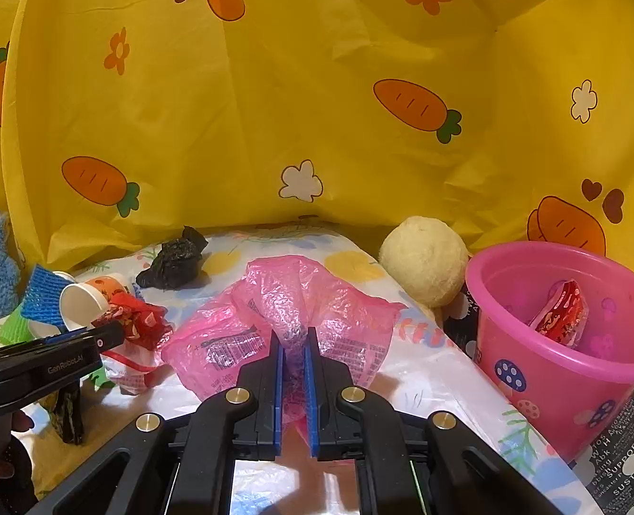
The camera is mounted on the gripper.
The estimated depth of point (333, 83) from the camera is 411 millimetres.
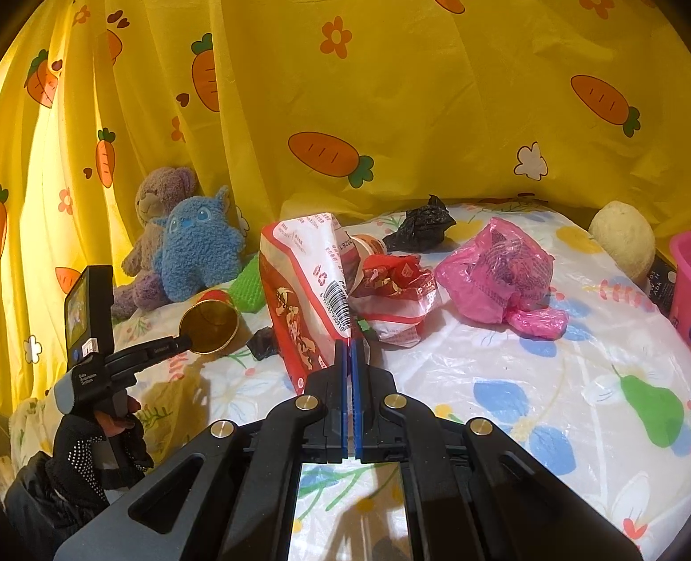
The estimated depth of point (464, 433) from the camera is 65 millimetres.
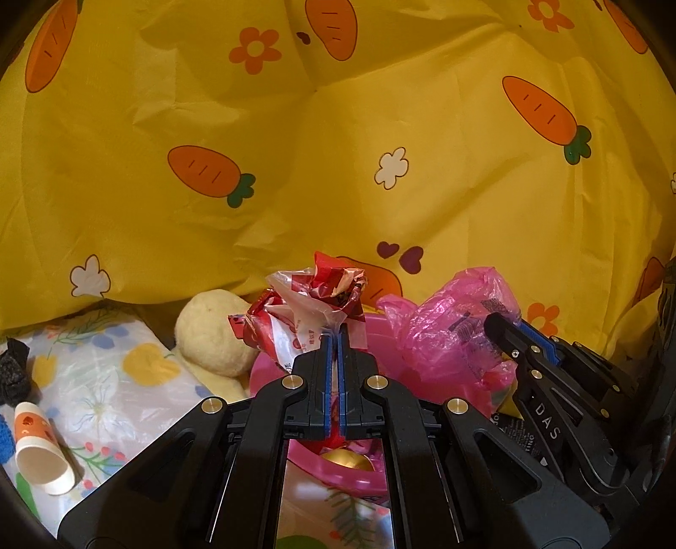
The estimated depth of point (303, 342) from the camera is 135 millimetres.
